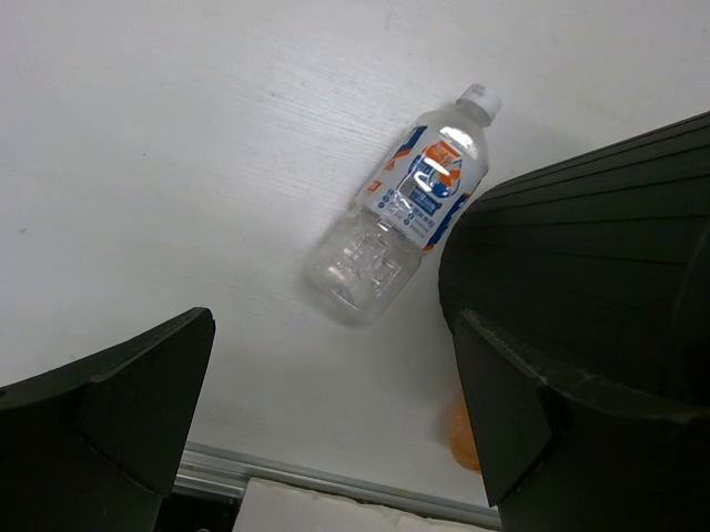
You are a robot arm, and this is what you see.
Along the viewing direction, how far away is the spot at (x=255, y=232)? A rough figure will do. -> About 14 inches.
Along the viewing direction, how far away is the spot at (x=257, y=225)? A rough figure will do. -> About 14 inches.
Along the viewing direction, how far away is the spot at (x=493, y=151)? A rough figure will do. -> About 15 inches.
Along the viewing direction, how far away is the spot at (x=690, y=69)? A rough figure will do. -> About 15 inches.
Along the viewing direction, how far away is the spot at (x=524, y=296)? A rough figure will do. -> About 9 inches.
